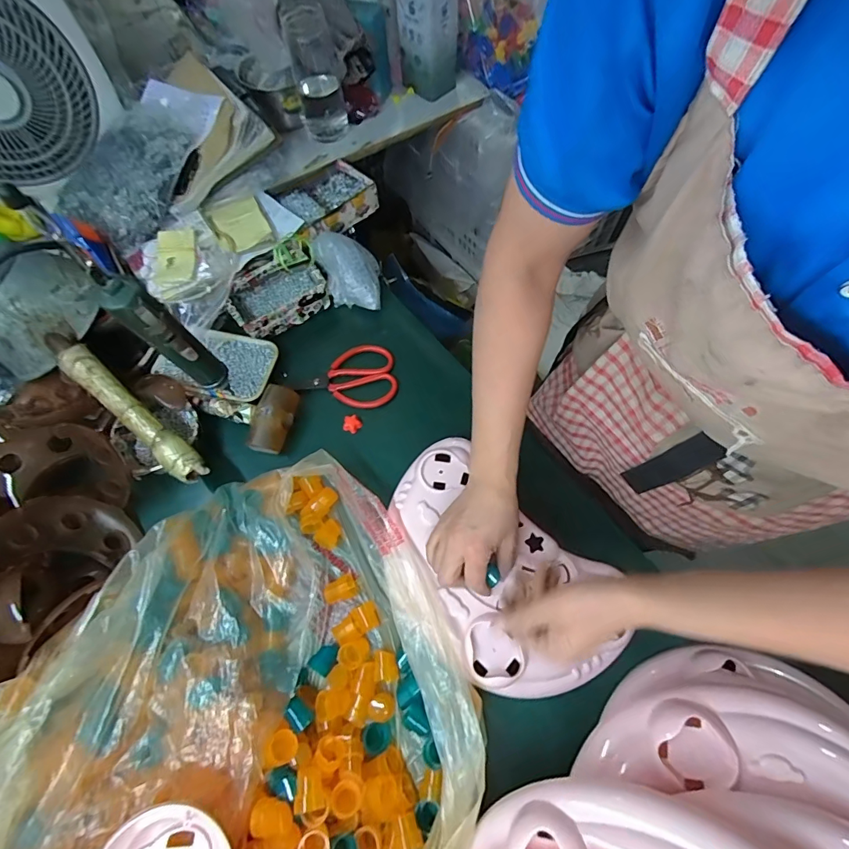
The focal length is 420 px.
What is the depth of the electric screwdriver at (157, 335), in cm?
48.2
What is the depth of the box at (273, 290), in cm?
68.3
